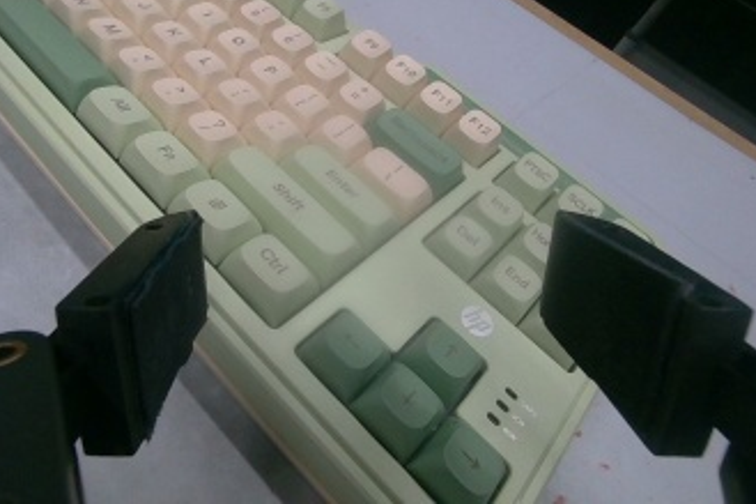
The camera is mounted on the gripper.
Edge to edge, how wide is the Ctrl key at (270, 263)?
Answer:
0.022 m
Work out how far the arrow keys at (405, 394) is from the camera's viewpoint.
Answer:
0.119 m
How far off is the Ctrl key at (270, 263) from whoever took this picture?
Answer:
0.132 m
